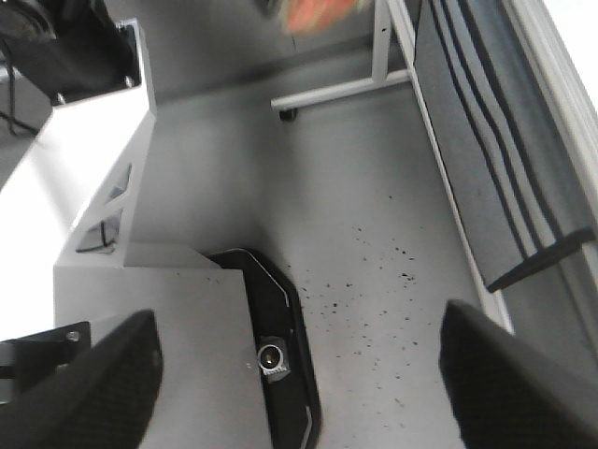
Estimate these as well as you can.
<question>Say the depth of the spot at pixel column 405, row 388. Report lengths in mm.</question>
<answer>994 mm.</answer>
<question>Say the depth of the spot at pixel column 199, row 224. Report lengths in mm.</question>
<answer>1179 mm.</answer>
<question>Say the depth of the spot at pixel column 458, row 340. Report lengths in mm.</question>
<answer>102 mm.</answer>
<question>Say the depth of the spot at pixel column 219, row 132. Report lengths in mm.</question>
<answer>1253 mm.</answer>
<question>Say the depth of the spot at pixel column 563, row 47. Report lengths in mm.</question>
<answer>302 mm.</answer>
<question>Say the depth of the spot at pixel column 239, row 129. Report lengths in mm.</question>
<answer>1248 mm.</answer>
